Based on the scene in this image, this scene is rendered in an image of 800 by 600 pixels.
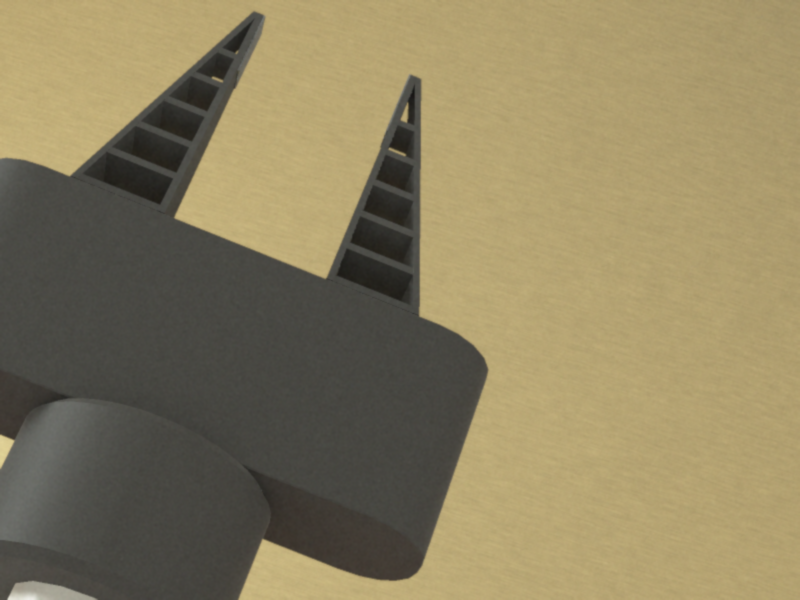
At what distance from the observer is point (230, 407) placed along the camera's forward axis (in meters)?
0.462

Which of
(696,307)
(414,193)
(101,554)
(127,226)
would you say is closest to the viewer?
(101,554)

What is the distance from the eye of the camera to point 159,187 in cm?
51.1

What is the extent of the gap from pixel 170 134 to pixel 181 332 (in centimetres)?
7.4

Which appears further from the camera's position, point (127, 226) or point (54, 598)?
point (127, 226)

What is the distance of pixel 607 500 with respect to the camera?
5.283 feet

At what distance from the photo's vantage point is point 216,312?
0.474m

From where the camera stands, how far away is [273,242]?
1.679m

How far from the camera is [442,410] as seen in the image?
477 millimetres

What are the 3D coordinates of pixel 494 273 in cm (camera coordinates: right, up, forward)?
(9.4, 2.6, 168.2)

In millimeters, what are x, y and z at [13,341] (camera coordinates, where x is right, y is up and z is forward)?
(-104, -11, 458)

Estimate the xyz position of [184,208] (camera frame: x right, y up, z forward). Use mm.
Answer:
(-214, 91, 1685)

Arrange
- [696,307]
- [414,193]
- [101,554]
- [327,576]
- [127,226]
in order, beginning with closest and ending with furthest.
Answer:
[101,554], [127,226], [414,193], [327,576], [696,307]

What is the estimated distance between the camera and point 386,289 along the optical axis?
1.701 feet

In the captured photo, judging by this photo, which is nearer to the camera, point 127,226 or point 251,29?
point 127,226

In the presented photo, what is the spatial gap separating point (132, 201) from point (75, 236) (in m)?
0.020

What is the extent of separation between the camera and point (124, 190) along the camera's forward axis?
51.9 cm

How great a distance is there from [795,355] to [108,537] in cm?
133.2

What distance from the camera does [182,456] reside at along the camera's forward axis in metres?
0.440

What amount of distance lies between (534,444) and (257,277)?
1.164 m

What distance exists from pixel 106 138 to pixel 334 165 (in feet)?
0.756

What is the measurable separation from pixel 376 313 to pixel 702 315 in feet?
4.054
